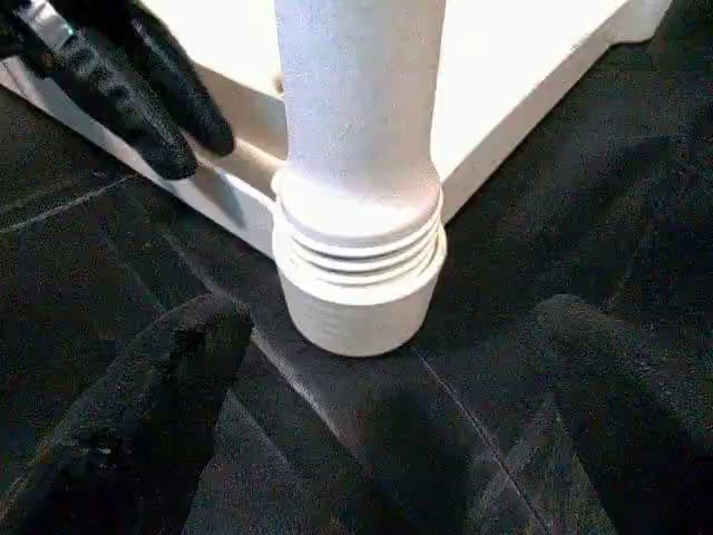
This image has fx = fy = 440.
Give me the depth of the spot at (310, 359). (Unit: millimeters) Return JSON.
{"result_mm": 179}
